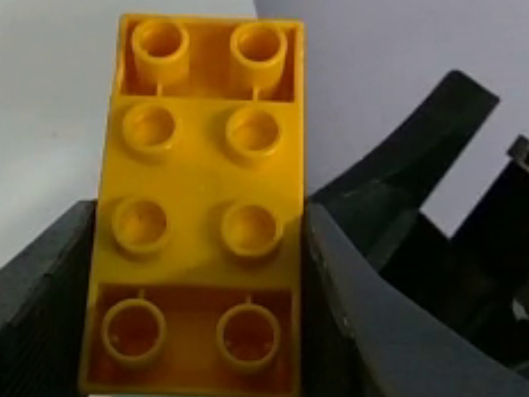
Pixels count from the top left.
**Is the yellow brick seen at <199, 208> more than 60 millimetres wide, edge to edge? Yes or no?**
No.

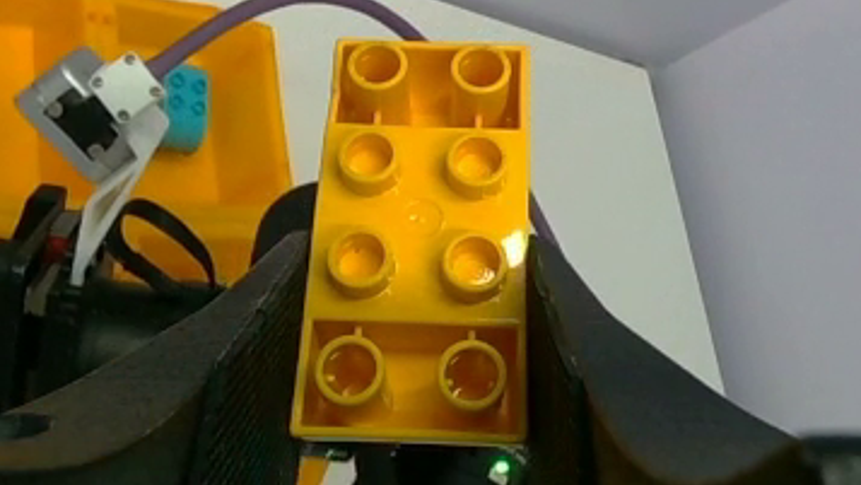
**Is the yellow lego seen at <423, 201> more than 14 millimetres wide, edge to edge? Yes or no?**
Yes.

